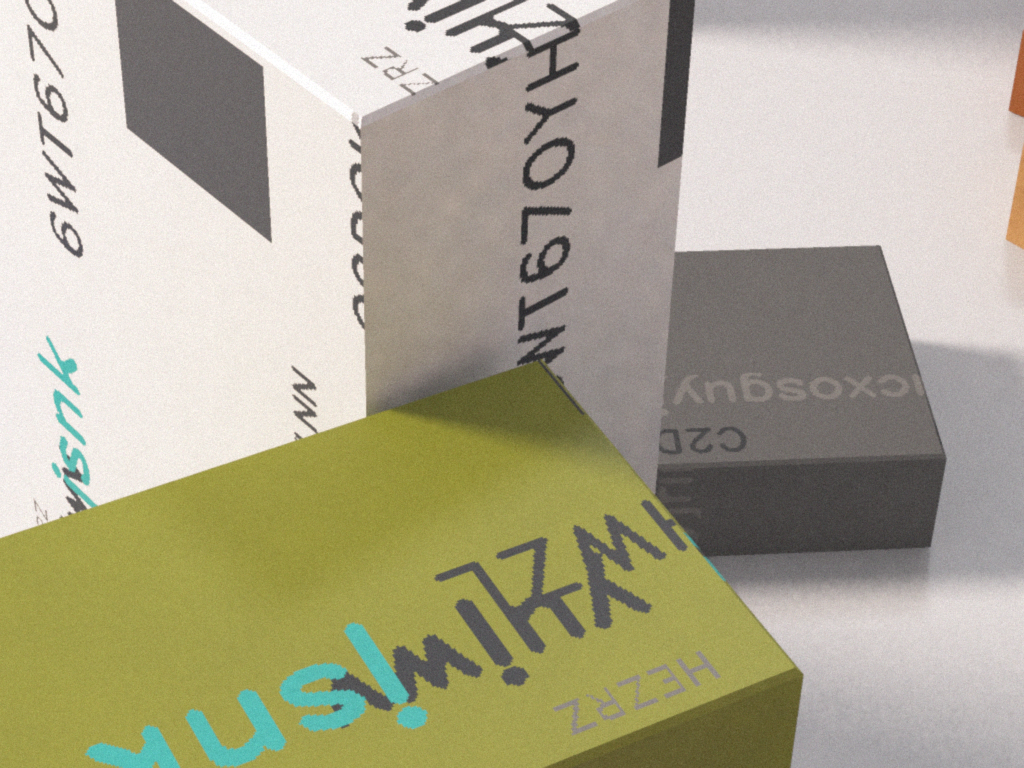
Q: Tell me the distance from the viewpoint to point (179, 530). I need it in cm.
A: 30.6 cm
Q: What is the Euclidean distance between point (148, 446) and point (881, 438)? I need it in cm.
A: 20.2 cm
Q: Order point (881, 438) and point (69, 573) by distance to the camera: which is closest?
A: point (69, 573)
